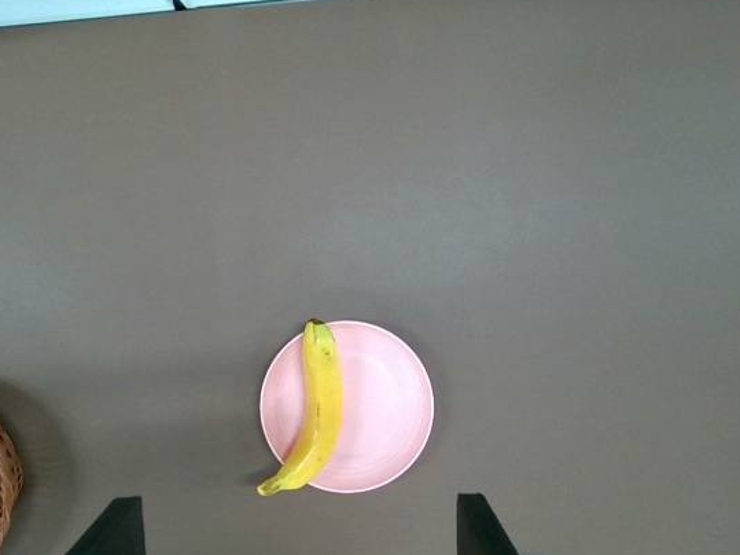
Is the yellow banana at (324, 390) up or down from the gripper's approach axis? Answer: Down
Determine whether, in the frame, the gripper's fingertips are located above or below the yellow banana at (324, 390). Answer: Below
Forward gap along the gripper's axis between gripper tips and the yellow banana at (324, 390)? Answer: Approx. 0.418 m
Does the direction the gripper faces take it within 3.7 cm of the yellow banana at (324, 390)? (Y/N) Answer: N
